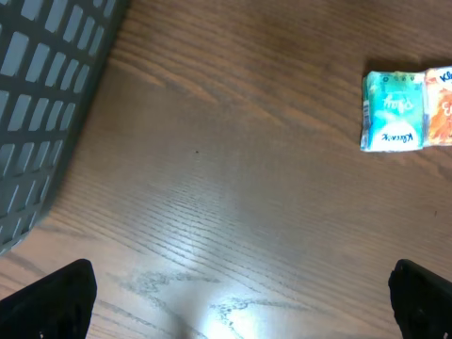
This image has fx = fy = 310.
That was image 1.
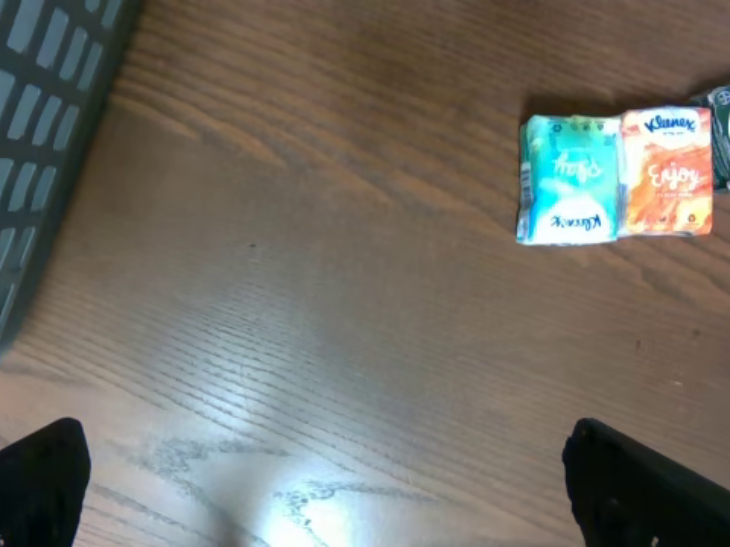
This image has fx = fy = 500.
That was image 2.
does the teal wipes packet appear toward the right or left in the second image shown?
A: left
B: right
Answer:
B
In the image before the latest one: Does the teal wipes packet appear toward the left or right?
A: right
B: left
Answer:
A
